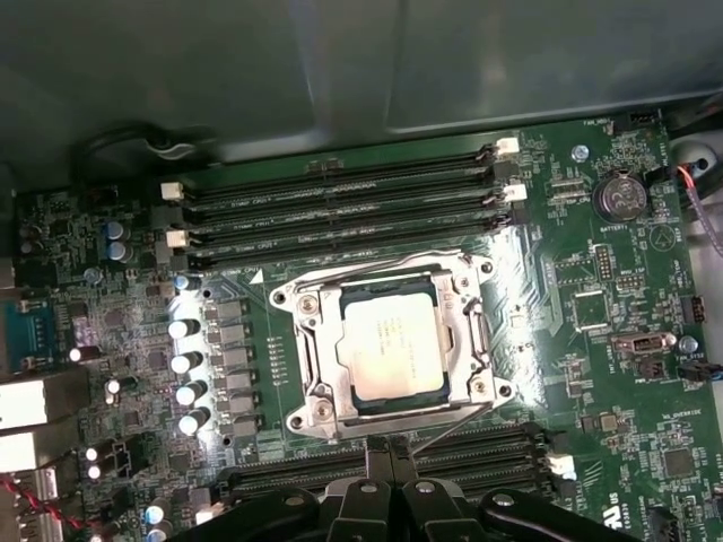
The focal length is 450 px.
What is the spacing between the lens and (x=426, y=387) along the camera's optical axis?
0.632ft

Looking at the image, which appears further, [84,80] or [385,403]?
[385,403]

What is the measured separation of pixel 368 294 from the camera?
196 mm

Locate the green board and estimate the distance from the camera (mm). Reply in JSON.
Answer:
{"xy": [588, 372], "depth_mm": 202}

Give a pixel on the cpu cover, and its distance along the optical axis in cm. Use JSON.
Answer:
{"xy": [314, 344], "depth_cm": 19.5}

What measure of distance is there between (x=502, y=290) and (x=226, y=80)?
141 millimetres

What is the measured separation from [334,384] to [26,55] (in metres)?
0.151

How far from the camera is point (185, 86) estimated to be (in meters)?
0.140

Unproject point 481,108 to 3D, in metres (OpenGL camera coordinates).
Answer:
(0.051, 0.071, -0.188)

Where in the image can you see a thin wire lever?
(463, 421)

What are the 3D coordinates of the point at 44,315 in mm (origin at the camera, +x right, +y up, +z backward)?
(-141, -17, -196)

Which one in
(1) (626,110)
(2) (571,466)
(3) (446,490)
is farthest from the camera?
(1) (626,110)

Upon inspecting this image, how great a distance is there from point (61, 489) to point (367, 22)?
211 mm

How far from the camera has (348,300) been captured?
197 mm

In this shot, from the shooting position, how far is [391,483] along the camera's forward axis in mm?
121

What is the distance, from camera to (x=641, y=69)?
0.170m

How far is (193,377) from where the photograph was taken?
7.82 inches

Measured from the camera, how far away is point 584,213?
206mm

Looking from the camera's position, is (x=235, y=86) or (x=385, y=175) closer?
(x=235, y=86)

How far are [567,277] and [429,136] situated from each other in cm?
9.1
